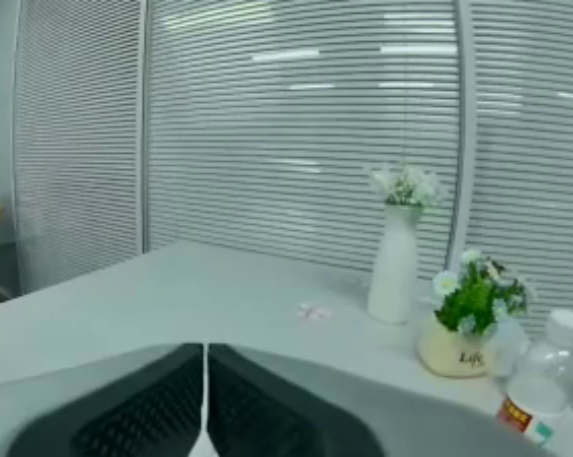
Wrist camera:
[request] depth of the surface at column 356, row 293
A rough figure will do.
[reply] Approximately 79cm.
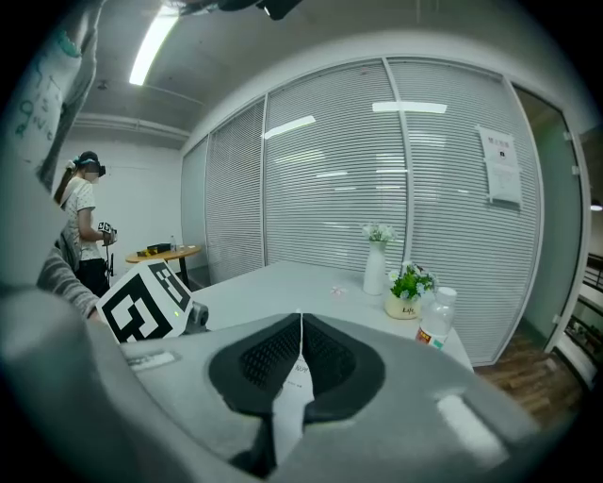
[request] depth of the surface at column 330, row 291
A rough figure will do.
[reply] Approximately 62cm.
